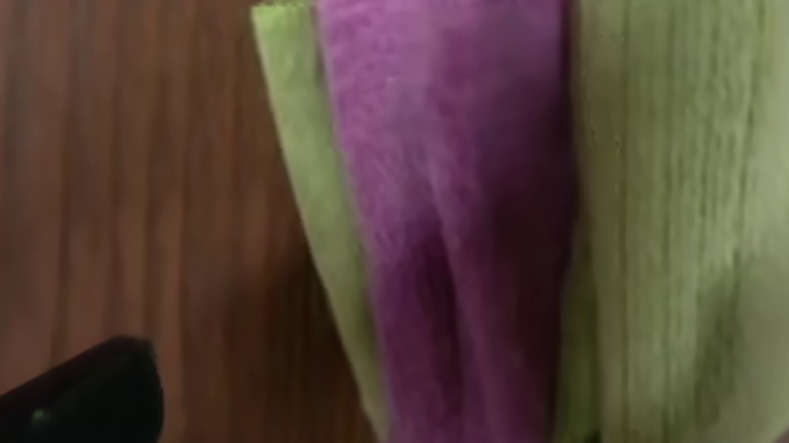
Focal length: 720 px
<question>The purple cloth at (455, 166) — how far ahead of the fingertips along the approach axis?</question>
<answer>About 6.8 centimeters.</answer>
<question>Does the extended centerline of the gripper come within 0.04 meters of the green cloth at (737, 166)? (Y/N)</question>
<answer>N.</answer>
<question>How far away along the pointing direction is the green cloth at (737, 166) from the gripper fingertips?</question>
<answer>6.2 centimeters from the fingertips.</answer>
